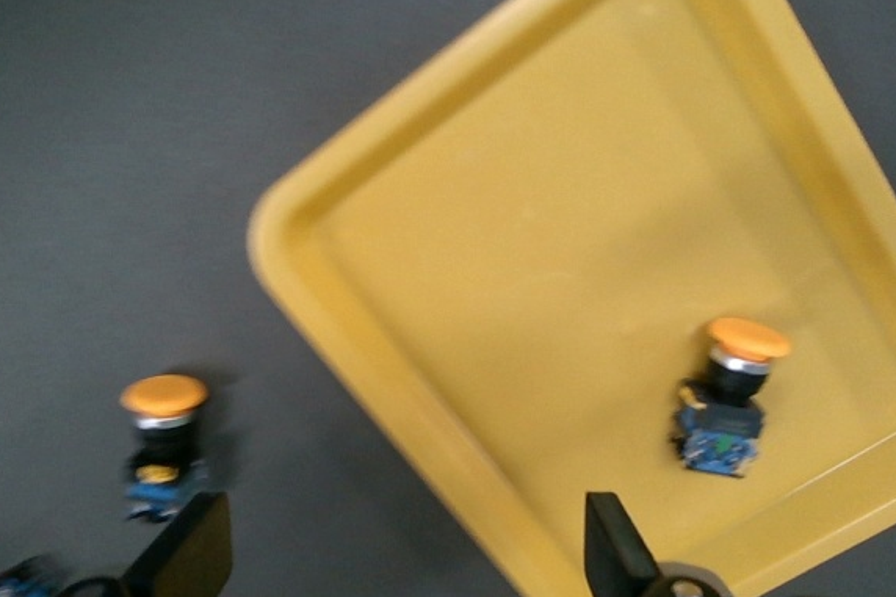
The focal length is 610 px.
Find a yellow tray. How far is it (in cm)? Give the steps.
Location: (401, 394)
Endpoints: (426, 482), (862, 138)
Size in the image = sqrt((862 - 426)^2 + (482 - 138)^2) = 555 px
Actual size ≈ 26.5 cm
Depth = focal length * actual size / size in the image = 610 * 26.5 / 555 = 29.1 cm
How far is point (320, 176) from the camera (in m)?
0.283
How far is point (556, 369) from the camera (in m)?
0.335
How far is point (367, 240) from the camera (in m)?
0.320
